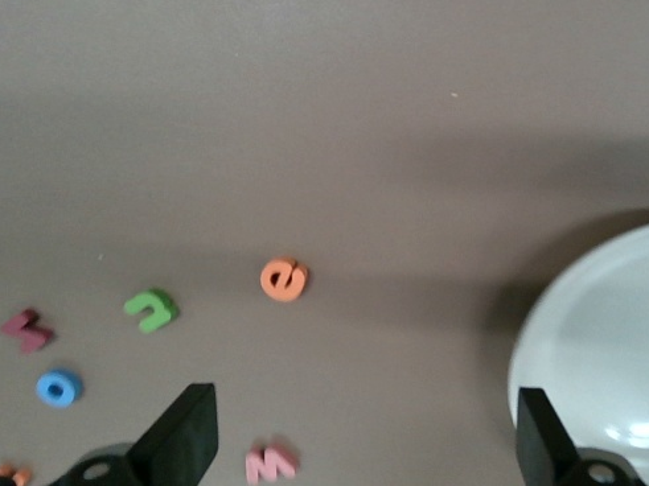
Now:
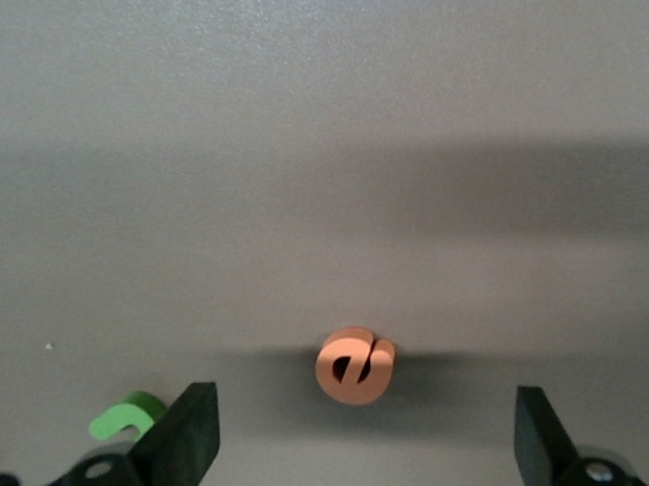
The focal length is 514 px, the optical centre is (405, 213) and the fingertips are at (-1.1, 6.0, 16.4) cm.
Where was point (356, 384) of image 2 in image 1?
[284, 287]
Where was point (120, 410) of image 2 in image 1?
[143, 296]
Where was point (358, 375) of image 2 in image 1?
[286, 282]
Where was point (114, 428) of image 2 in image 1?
[140, 308]
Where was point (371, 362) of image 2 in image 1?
[293, 275]
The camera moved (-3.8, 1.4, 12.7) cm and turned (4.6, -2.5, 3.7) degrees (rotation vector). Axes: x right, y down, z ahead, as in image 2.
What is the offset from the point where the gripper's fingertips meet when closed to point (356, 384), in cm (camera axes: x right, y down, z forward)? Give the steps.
Match in image 1: (284, 287)
Lens distortion: small
Without the rotation = (284, 287) rotated by (-4.6, 2.5, -3.7) degrees = (312, 336)
Shift in y = 336 - 384 = -48 px
Pixels from centre = 336 - 213 = 123 px
Depth = (focal length * move down - pixels from centre * move ahead) / shift = (514 * 1.4 - 123 * 12.7) / (-48) = (719.6 - 1562.1) / (-48) = -842.5 / (-48) = 17.6 cm
Right of the camera = (x - centre x) * depth / focal length = (356 - 405) * 17.6 / 514 = -1.7 cm
Down from the camera = (y - centre y) * depth / focal length = (384 - 213) * 17.6 / 514 = 5.9 cm
Offset = (right, down, depth) - fingertips = (-1.7, 5.9, 17.6) - (-1.1, 6.0, 16.4) = (-0.6, -0.1, 1.2) cm
Would the fingertips close on that exact spot? maybe
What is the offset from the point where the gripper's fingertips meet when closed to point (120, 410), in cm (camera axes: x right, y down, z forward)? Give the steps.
Match in image 1: (143, 296)
Lens distortion: small
Without the rotation = (143, 296) rotated by (-4.6, 2.5, -3.7) degrees = (174, 353)
Shift in y = 353 - 410 = -57 px
Pixels from centre = 353 - 213 = 140 px
Depth = (focal length * move down - pixels from centre * move ahead) / shift = (514 * 1.4 - 140 * 12.7) / (-57) = (719.6 - 1778) / (-57) = -1058.4 / (-57) = 18.6 cm
Right of the camera = (x - centre x) * depth / focal length = (120 - 405) * 18.6 / 514 = -10.3 cm
Down from the camera = (y - centre y) * depth / focal length = (410 - 213) * 18.6 / 514 = 7.1 cm
Offset = (right, down, depth) - fingertips = (-10.3, 7.1, 18.6) - (-1.1, 6.0, 16.4) = (-9.2, 1.1, 2.2) cm
Would the fingertips close on that exact spot? no
